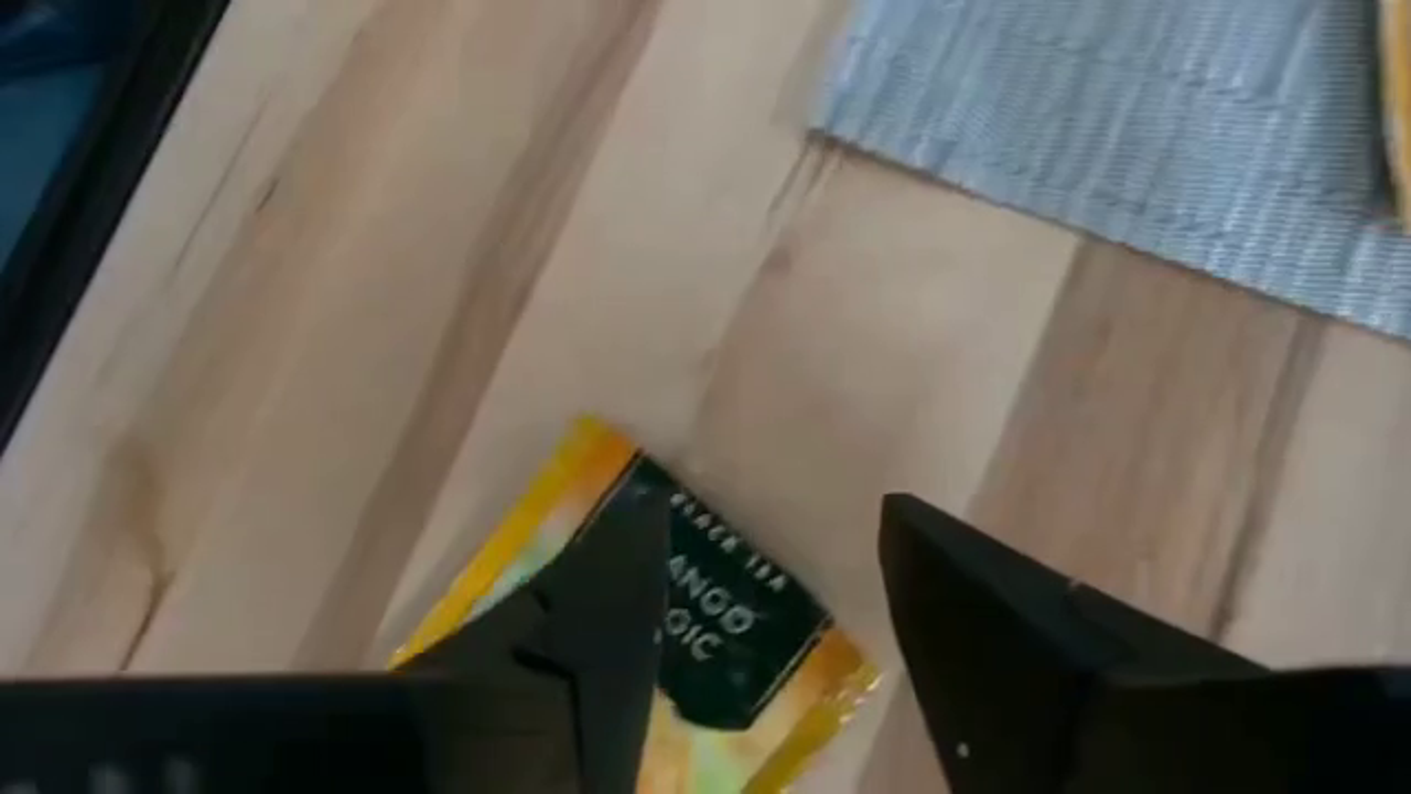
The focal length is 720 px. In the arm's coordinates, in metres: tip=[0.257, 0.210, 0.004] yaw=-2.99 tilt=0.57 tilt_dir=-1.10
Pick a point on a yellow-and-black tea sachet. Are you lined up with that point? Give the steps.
Yellow-and-black tea sachet: at (706, 640)
Going straight down, the gripper lands at: (797, 524)
Gap right in the image ≈ -0.015 m
Gap up in the image ≈ -0.019 m
Image right, in the arm's axes = (cos(yaw), sin(yaw)) = (cos(-2.99), sin(-2.99)) = (-0.989, -0.151)
Image up, in the arm's axes = (-sin(yaw), cos(yaw)) = (0.151, -0.989)
Move = gap right * image right + gap up * image up = -0.015 * (-0.989, -0.151) + (-0.019) * (0.151, -0.989) = (0.012, 0.021) m
Goal = tip + move = (0.257, 0.210) + (0.012, 0.021) = (0.269, 0.231) m
Distance to move = sqrt(0.012^2 + 0.021^2) = 0.024 m
Lined up (within 0.02 m)? 0.024 >= 0.02, so no
